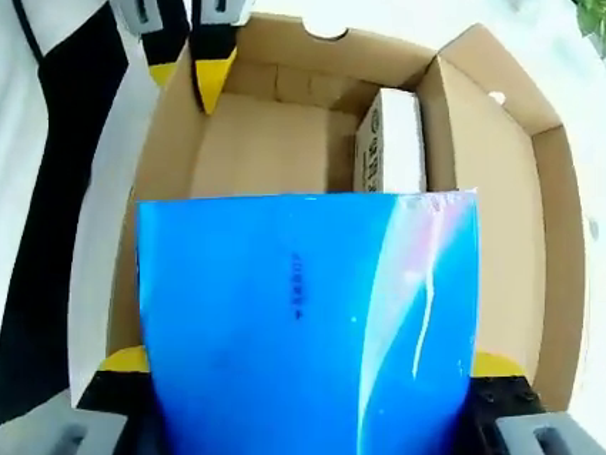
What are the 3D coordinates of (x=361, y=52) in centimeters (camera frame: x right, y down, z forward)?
(3.8, -11.2, 16.6)

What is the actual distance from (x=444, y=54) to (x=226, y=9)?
13.9 centimetres

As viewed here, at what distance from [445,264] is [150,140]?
5.05 inches

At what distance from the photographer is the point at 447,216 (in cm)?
7.0

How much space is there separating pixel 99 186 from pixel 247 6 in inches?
6.82

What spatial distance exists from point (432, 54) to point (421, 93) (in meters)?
0.029

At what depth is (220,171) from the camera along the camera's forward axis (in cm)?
21.2

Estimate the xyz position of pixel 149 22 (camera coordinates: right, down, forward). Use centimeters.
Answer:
(-8.5, -11.3, 12.1)

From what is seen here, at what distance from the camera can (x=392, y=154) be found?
0.540ft

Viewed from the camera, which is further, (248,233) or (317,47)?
(317,47)

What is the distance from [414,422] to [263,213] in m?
0.068

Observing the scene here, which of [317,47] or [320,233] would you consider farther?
[317,47]

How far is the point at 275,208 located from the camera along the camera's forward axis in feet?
0.234

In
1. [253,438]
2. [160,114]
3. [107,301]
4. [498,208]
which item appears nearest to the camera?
[253,438]

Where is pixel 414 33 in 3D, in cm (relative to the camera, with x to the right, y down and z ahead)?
(13.5, -23.3, 29.0)

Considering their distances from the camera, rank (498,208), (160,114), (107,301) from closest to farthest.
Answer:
1. (160,114)
2. (498,208)
3. (107,301)

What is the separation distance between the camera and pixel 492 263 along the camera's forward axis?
14.8 cm

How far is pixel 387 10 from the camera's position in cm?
29.3

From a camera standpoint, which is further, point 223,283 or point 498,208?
point 498,208

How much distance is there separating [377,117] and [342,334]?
0.504 feet

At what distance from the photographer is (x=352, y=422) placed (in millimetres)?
62

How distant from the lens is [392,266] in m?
0.068

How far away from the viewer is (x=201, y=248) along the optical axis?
0.071m
